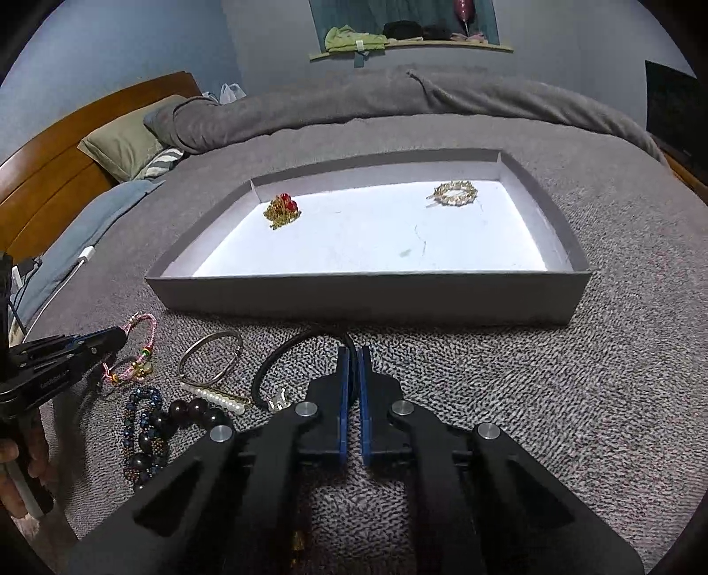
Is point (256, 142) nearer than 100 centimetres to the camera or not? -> yes
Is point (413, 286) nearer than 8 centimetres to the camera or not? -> no
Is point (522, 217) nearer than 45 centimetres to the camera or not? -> yes
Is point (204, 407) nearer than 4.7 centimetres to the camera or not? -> no
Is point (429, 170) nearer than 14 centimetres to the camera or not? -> no
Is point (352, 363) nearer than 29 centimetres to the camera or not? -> yes
